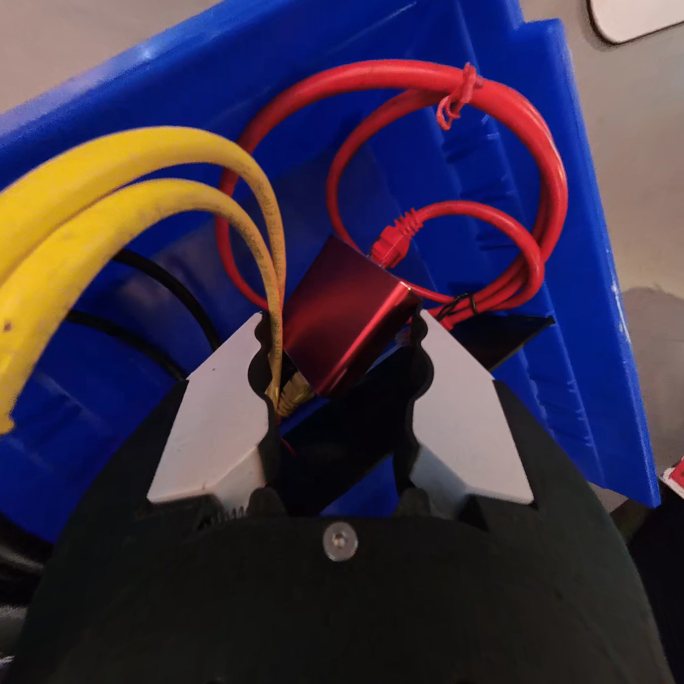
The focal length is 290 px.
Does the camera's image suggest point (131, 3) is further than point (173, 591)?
Yes

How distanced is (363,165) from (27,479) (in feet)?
0.68

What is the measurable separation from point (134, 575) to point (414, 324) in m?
0.11

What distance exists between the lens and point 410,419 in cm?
7.6

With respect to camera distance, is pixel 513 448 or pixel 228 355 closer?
pixel 513 448

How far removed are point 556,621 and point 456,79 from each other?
5.09 inches

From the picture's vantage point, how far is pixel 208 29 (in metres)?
0.07

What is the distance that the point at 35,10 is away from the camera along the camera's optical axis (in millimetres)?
122

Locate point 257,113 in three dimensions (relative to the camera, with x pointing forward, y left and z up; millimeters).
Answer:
(102, 30, 81)

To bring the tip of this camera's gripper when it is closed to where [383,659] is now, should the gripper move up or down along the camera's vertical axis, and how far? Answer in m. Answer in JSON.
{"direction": "down", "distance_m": 0.057}

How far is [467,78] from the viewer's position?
0.284 ft

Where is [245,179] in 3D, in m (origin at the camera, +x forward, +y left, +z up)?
(0.084, 0.028, 0.048)

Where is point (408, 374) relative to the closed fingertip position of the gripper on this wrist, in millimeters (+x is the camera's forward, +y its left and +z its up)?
(26, -41, -36)

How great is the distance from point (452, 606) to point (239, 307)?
6.42 inches

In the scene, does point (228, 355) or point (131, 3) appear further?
point (131, 3)

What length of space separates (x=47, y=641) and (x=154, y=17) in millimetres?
219

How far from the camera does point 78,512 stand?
57 millimetres

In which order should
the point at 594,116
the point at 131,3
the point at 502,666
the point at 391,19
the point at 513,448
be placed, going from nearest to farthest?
the point at 502,666, the point at 513,448, the point at 391,19, the point at 131,3, the point at 594,116

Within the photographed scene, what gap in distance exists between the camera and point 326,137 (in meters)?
0.15

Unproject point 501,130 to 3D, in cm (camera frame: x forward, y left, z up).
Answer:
(11.9, -6.6, 8.7)

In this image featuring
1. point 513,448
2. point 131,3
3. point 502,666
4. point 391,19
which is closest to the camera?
point 502,666

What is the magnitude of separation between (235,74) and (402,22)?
68mm

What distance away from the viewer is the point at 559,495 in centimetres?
6.0

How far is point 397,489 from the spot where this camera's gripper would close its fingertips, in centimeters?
16.4

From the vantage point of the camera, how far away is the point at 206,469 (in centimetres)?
6.4

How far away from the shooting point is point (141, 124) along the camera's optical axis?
3.16 inches

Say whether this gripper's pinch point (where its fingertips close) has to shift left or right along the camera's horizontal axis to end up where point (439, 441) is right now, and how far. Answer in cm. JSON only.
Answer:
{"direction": "right", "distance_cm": 2.4}
